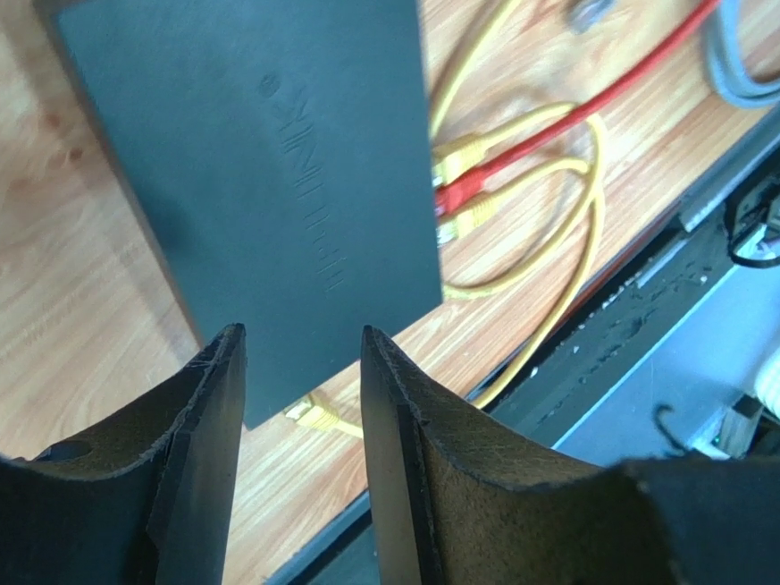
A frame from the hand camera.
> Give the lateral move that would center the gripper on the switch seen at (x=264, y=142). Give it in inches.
Around 0.5 inches left.
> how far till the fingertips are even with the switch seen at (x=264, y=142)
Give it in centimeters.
5.2 centimeters more.
